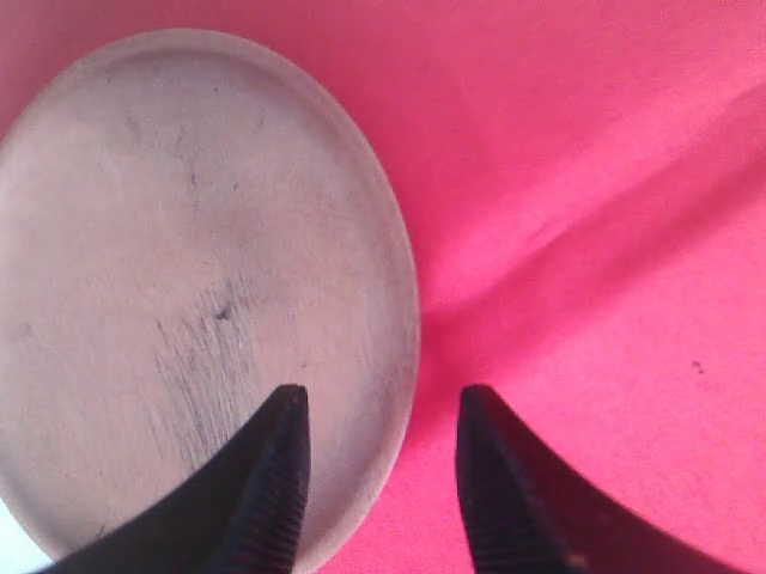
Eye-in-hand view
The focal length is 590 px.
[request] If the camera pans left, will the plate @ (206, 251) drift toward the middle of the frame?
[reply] Yes
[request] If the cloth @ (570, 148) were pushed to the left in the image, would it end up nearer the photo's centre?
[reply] Yes
